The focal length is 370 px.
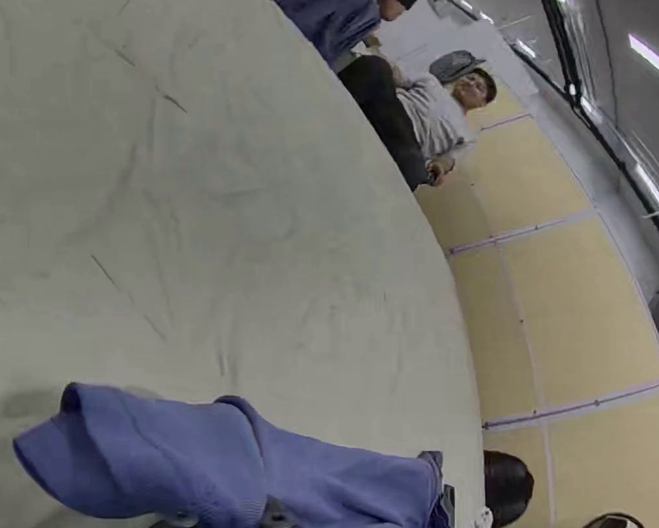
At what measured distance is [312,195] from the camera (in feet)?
1.568

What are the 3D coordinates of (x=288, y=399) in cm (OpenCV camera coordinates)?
(-3.2, 11.1, 29.2)

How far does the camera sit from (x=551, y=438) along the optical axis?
1.388m

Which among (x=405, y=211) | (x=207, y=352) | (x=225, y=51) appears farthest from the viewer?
(x=405, y=211)

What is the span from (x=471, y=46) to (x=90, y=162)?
4.005 meters

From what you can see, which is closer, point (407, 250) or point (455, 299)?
point (407, 250)

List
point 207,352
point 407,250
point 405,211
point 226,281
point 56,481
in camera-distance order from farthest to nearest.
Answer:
point 405,211, point 407,250, point 226,281, point 207,352, point 56,481

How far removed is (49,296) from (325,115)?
640 mm

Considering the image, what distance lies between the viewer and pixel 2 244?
132 millimetres

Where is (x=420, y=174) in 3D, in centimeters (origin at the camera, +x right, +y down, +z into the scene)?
(37.4, -36.2, 148.4)

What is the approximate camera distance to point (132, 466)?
0.087m

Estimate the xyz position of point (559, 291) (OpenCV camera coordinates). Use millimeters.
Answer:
(1191, 85, 1724)

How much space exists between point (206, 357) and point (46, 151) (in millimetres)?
166

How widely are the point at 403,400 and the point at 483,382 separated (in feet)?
4.417

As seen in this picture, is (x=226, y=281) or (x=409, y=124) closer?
(x=226, y=281)

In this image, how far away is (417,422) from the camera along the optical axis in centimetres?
57.8

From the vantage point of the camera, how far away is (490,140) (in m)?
2.499

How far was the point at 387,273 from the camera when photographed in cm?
65.4

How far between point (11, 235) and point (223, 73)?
1.095ft

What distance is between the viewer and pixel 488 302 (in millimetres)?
1890

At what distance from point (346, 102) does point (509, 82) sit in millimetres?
3029

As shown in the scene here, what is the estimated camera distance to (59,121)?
183 millimetres
